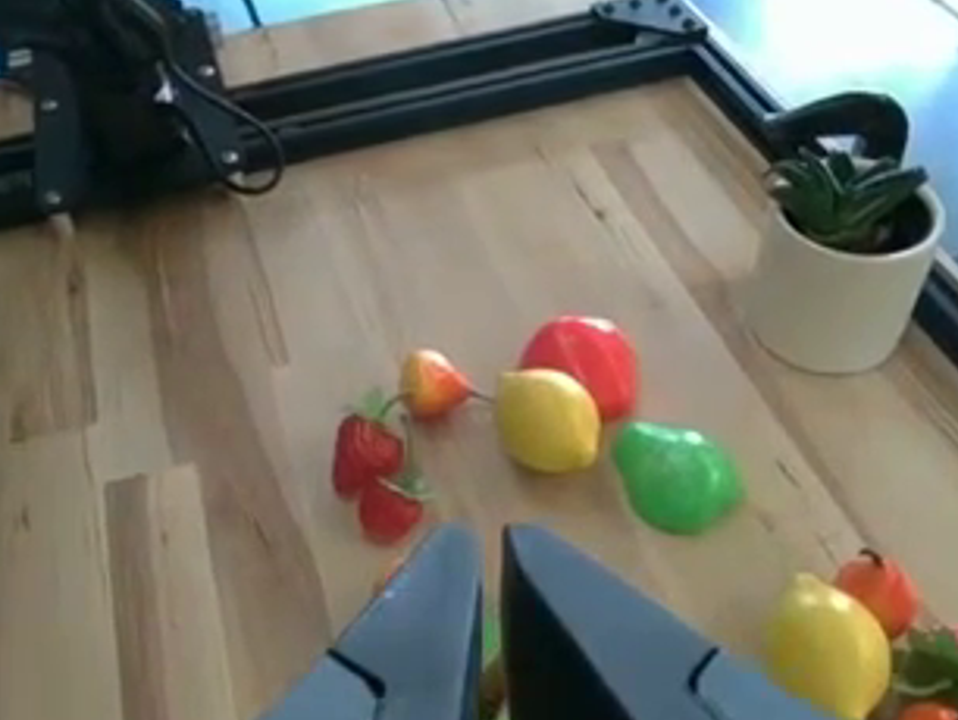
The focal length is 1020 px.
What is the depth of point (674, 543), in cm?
43.0
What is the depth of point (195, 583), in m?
0.435
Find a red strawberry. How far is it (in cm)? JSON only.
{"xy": [367, 458], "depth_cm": 44.6}
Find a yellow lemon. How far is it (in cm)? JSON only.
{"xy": [549, 417], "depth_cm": 44.1}
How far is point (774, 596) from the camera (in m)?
0.409
